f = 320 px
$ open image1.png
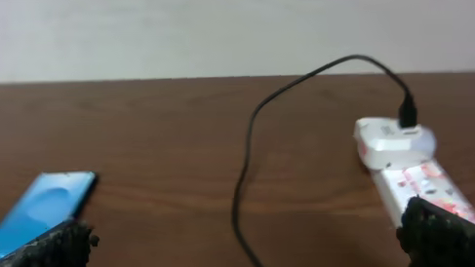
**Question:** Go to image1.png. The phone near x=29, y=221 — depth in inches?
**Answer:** 12.5 in.

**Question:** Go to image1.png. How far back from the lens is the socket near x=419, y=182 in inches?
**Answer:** 12.2 in.

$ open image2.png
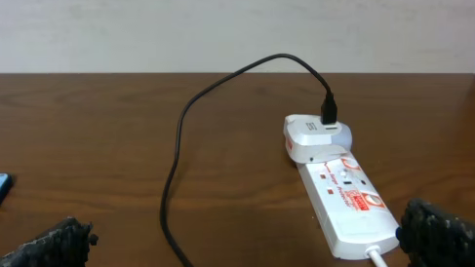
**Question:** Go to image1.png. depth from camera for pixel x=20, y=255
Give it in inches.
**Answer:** 2.8 in.

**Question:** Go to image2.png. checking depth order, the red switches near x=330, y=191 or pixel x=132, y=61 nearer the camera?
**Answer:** The red switches near x=330, y=191.

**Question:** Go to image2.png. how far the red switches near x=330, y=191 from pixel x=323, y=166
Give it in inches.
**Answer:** 1.5 in.

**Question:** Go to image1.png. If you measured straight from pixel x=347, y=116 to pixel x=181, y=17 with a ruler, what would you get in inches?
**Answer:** 13.1 in.

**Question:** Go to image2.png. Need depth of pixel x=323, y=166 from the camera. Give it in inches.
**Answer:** 13.5 in.

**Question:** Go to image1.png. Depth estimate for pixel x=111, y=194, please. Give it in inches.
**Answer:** 13.9 in.

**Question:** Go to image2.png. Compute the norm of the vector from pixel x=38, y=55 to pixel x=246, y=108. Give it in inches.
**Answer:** 15.6 in.

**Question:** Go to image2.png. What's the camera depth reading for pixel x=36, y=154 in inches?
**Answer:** 14.8 in.

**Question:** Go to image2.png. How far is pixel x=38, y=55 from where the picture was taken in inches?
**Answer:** 22.0 in.

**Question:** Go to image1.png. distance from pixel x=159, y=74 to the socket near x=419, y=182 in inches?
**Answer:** 19.1 in.

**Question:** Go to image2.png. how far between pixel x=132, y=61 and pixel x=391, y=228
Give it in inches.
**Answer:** 19.6 in.

